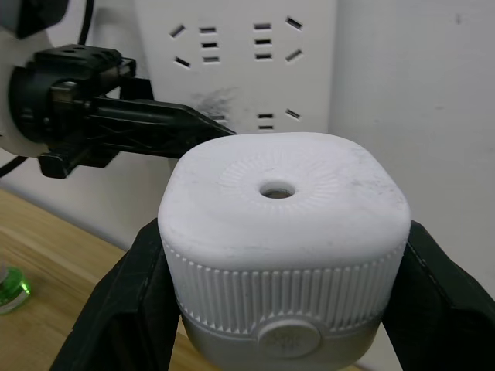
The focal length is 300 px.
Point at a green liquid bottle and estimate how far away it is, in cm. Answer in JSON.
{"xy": [14, 286], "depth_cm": 30.5}
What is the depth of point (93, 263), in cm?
34.6
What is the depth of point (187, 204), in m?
0.067
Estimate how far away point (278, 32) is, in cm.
14.2
